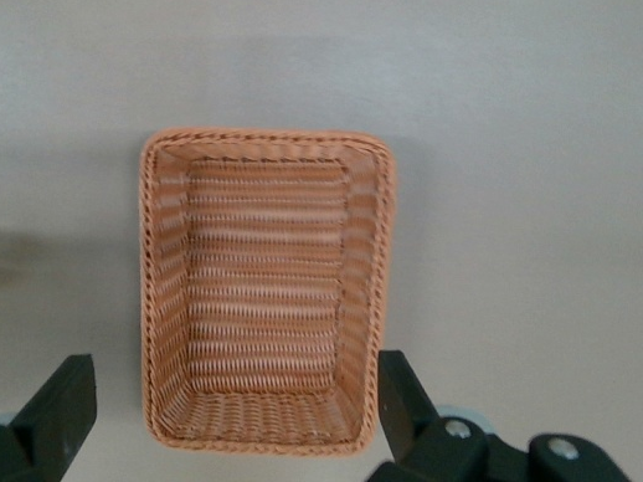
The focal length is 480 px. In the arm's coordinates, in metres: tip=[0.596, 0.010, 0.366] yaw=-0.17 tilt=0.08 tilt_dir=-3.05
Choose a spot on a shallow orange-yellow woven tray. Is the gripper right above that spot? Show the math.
Shallow orange-yellow woven tray: pixel (267, 224)
Going straight down, the gripper lands at: (279, 195)
Gap right in the picture ≈ -0.014 m
Gap up in the picture ≈ -0.033 m
Picture right, in the arm's axes = (cos(yaw), sin(yaw)) = (cos(-0.17), sin(-0.17)) = (0.986, -0.169)
Picture up, in the arm's axes = (-sin(yaw), cos(yaw)) = (0.169, 0.986)
Move = gap right × picture right + gap up × picture up = -0.014 × (0.986, -0.169) + (-0.033) × (0.169, 0.986) = (-0.019, -0.030) m
New position = tip + move = (0.596, 0.010) + (-0.019, -0.030) = (0.577, -0.020) m
Length of the move = √((-0.019)² + (-0.030)²) = 0.036 m
Lined up (within 0.02 m)? 0.036 ≥ 0.02, so no
